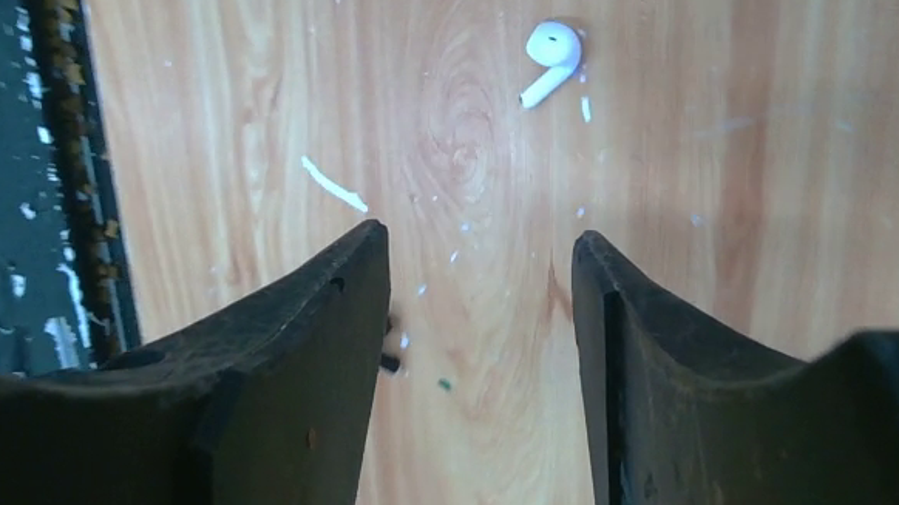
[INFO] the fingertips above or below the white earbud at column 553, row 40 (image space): below
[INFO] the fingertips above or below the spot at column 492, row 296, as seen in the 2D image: above
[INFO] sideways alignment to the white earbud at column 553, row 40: 0.022 metres to the right
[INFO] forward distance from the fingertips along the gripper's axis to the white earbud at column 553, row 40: 0.094 metres
